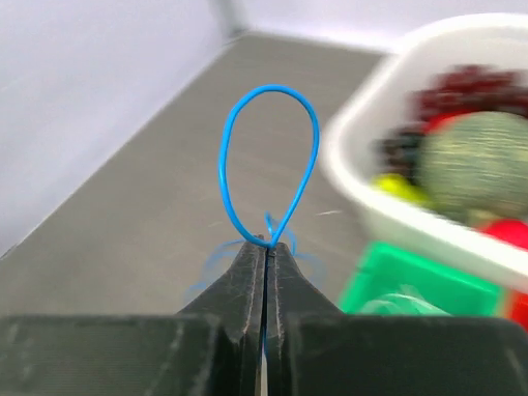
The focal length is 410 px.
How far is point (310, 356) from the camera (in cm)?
3.4
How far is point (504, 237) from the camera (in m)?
0.360
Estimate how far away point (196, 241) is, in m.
0.557
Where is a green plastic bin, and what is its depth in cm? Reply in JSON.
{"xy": [394, 282], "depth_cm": 40.1}
